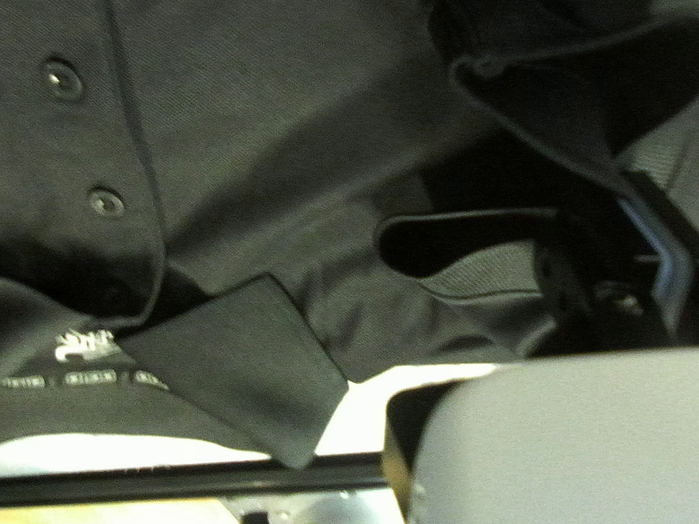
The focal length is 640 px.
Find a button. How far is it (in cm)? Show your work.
Pixel: (64, 85)
Endpoints: (52, 59), (72, 100)
Span in the image = √((72 - 52)² + (100 - 59)²) = 46 px
True span ≈ 1.2 cm
Depth = focal length · true span / span in the image = 640 · 1.2 / 46 = 16.7 cm
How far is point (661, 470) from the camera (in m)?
0.064
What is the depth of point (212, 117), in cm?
18.7
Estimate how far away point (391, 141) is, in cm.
18.8
